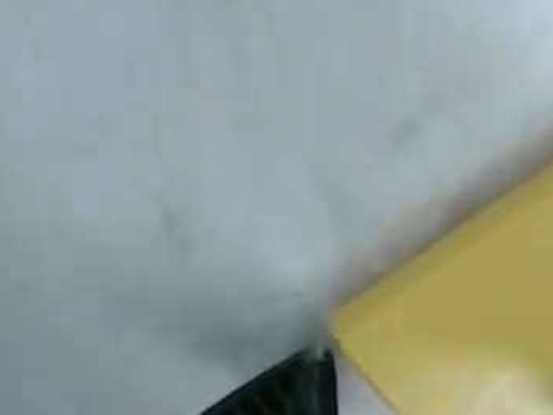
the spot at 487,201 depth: 11.3 cm
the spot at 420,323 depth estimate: 11.4 cm
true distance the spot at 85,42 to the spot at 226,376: 6.0 cm
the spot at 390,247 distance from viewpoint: 11.7 cm
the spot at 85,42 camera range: 11.4 cm
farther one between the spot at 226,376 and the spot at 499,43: the spot at 226,376
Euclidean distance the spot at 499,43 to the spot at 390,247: 3.6 cm
